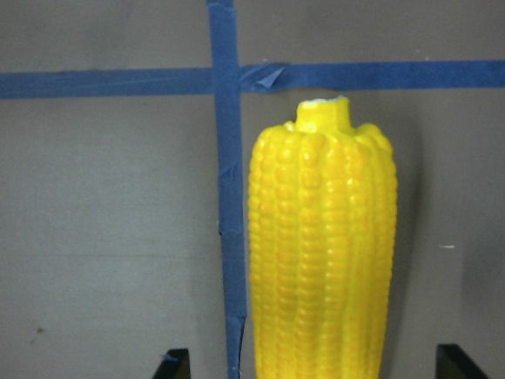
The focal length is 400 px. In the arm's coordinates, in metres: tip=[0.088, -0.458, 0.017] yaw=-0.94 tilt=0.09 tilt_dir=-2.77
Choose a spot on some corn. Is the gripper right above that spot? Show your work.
Corn: at (322, 196)
Where the gripper would land: (310, 356)
Error right in the image ≈ 0.004 m
Error up in the image ≈ 0.068 m
Image right, in the arm's axes = (cos(yaw), sin(yaw)) = (cos(-0.94), sin(-0.94)) = (0.590, -0.808)
Image up, in the arm's axes = (-sin(yaw), cos(yaw)) = (0.808, 0.590)
Move = error right * image right + error up * image up = 0.004 * (0.590, -0.808) + 0.068 * (0.808, 0.590) = (0.057, 0.037) m
Goal = tip + move = (0.088, -0.458) + (0.057, 0.037) = (0.145, -0.421) m
Distance to move = sqrt(0.057^2 + 0.037^2) = 0.068 m
Lined up (within 0.02 m)? 0.068 >= 0.02, so no
